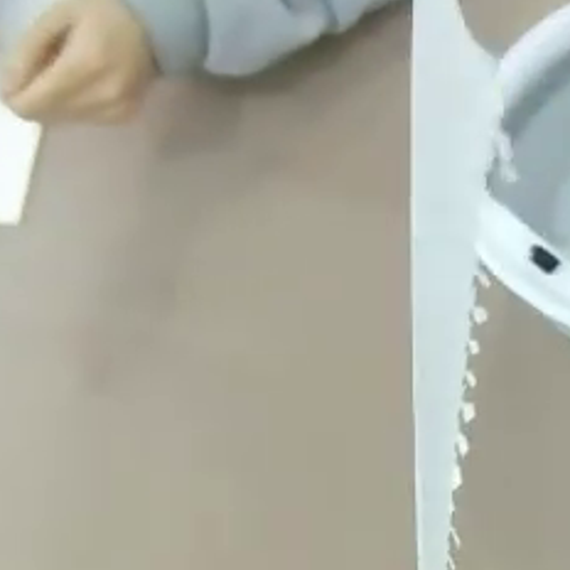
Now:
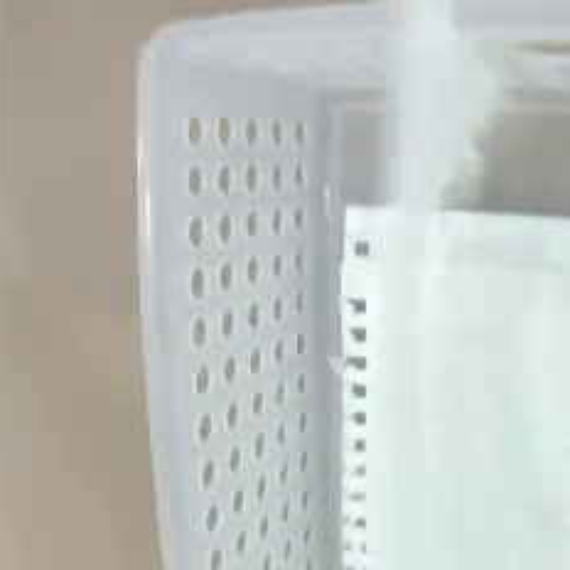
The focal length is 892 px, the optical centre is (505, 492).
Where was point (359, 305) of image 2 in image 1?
out of view
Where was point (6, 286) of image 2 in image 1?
[449, 544]
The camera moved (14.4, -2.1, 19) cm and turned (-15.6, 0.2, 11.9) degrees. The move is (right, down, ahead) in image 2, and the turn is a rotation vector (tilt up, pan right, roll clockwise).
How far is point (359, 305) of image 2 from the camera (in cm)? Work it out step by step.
Same point in image 1: out of view, so can't triangulate
Estimated depth ≈ 25.5 cm
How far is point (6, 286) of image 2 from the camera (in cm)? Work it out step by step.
Same point in image 1: (449, 544)
Lens distortion: too large to triangulate
Estimated depth ≈ 28.6 cm
